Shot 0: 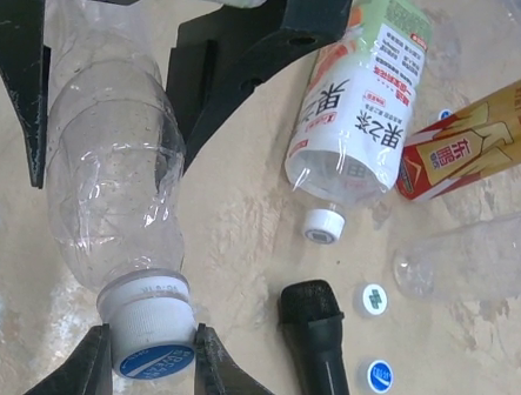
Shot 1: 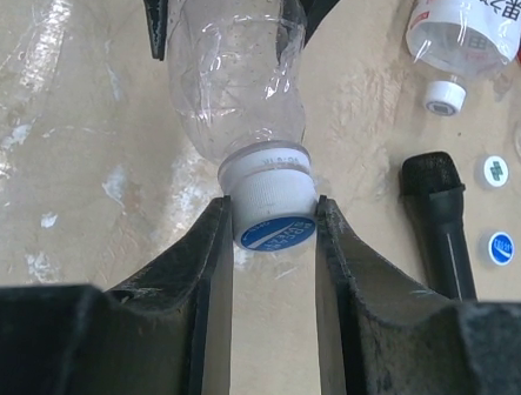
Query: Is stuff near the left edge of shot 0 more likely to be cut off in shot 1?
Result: no
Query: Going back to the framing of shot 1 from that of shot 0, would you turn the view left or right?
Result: left
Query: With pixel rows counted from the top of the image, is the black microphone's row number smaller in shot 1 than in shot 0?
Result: yes
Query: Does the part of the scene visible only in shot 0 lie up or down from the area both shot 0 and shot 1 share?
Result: up
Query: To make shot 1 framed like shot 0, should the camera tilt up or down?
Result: up
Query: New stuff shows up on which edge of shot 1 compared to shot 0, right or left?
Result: left
